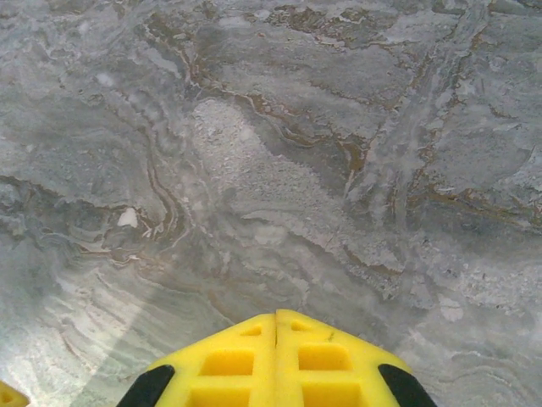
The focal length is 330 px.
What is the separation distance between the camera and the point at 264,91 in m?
0.293

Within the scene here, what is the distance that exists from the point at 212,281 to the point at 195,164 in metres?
0.104

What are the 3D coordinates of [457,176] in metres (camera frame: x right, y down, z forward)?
(0.124, -0.018, 0.219)

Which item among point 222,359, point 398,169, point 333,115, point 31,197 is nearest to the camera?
point 222,359

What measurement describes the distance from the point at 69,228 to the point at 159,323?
139mm

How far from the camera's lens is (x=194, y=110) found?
311mm

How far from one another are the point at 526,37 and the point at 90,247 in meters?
0.385

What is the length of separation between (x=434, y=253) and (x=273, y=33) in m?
0.243

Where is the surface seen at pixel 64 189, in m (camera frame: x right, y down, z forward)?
(-0.207, -0.014, 0.328)

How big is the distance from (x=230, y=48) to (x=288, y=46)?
6.0 cm

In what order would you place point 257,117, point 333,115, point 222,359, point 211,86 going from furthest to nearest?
point 211,86
point 257,117
point 333,115
point 222,359

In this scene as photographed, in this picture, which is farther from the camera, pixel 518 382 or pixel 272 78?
pixel 272 78

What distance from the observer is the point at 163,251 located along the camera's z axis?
0.269m

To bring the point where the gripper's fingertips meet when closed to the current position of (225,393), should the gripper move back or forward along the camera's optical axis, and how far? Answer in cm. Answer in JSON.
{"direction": "back", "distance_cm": 3.4}

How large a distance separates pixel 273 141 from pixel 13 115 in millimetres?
342

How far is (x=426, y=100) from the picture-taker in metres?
0.244

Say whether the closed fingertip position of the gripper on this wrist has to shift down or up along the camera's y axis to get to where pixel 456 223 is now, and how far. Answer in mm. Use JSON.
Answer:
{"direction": "up", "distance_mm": 23}

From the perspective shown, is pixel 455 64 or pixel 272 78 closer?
pixel 455 64

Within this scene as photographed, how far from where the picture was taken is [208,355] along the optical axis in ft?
0.230

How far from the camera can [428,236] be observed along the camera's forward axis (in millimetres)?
212

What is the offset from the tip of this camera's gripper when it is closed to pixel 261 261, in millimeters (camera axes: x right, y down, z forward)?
(-9, 7, 148)

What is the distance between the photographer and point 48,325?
27.9 centimetres

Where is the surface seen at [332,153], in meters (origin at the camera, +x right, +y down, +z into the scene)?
(0.046, -0.039, 0.253)

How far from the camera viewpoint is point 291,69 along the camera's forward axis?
29.2 centimetres

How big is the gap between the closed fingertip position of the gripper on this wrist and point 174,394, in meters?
0.042

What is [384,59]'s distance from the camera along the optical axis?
0.267 metres

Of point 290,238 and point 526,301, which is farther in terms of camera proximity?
point 290,238
